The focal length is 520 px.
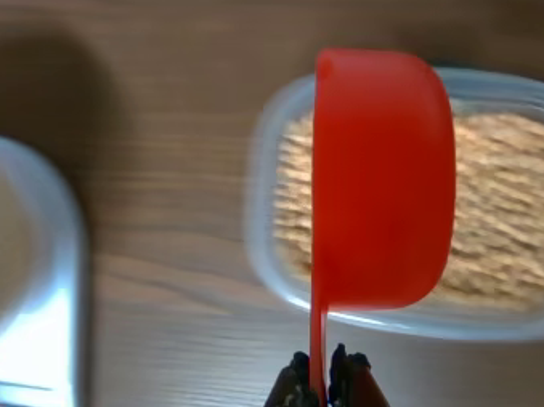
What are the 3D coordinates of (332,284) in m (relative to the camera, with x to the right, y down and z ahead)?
(0.011, 0.015, 0.096)

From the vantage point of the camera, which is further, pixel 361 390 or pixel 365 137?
pixel 365 137

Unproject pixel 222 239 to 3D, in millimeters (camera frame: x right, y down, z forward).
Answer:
(-31, 23, 332)

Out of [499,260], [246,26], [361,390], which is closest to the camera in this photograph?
[361,390]

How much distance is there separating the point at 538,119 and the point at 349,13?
13.1 centimetres

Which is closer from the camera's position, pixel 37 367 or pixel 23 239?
pixel 23 239

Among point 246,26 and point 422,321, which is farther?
point 246,26

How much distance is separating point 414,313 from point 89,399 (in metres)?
0.241

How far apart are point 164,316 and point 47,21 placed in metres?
0.213

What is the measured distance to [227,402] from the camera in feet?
1.097

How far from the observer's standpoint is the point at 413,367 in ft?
0.992

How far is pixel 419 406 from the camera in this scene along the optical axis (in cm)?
30.2

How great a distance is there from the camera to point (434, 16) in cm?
29.5

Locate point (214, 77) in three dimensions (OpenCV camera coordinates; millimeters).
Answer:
(-35, -79, 332)

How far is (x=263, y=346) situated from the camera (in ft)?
1.072

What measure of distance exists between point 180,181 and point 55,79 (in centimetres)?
11.4

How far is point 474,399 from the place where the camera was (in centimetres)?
29.3

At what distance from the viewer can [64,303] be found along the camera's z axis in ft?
1.111

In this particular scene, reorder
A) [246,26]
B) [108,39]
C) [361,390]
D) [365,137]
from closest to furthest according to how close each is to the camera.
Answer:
[361,390]
[365,137]
[246,26]
[108,39]

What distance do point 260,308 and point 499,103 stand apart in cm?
18.4

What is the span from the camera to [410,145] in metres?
0.099

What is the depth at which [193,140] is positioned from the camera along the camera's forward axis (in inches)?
13.24

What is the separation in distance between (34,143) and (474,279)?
29.7cm
